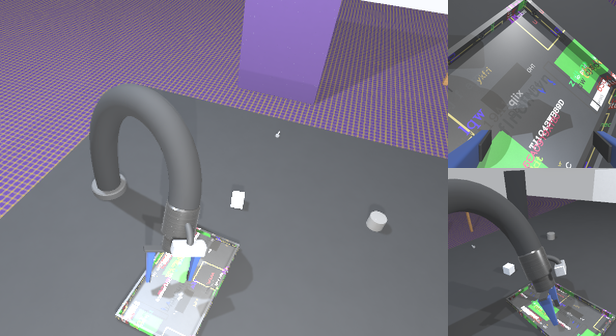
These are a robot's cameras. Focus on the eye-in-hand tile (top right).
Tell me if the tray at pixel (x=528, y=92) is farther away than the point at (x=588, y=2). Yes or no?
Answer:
no
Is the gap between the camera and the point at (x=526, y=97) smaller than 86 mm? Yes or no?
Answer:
no
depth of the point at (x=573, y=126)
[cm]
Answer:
13.1 cm
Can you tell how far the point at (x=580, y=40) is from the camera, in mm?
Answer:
172 mm
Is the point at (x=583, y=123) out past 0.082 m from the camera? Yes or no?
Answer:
yes
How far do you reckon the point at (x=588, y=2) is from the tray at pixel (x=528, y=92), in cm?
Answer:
17.6 cm
